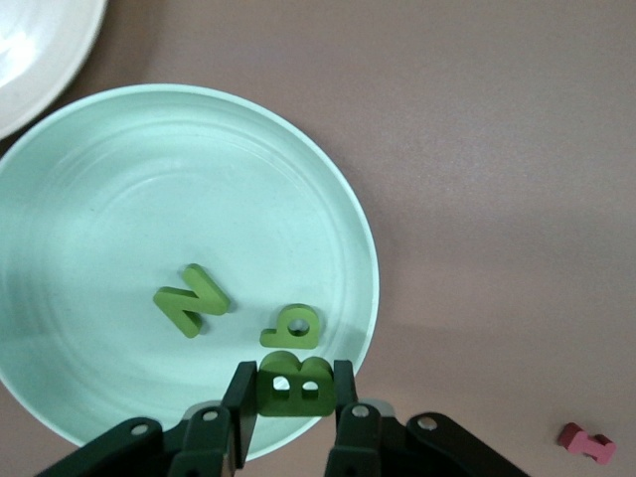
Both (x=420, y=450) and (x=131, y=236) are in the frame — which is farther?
(x=131, y=236)

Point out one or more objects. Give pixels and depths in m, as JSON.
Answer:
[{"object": "green plate", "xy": [70, 179], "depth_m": 0.192}]

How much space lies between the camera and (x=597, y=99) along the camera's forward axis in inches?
8.30

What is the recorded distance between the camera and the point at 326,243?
0.683 ft

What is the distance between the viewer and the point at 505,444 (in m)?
0.25

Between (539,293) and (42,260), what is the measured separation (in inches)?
11.08

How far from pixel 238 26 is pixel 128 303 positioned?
158 millimetres

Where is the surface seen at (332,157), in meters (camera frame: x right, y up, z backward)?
(0.007, 0.045, -0.208)

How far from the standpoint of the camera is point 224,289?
0.21m

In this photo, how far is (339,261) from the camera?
0.683 feet

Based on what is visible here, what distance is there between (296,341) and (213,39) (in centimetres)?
16.4

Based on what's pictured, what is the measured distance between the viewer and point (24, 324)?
0.20m

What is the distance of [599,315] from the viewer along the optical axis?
0.778 feet

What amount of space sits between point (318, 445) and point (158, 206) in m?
0.17

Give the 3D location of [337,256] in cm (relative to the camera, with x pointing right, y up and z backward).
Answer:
(0.9, -0.9, -20.8)

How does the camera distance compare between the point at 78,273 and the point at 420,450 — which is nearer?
the point at 420,450

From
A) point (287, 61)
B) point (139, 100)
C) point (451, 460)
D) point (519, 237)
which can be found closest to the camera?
point (451, 460)

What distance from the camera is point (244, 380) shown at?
0.14 m
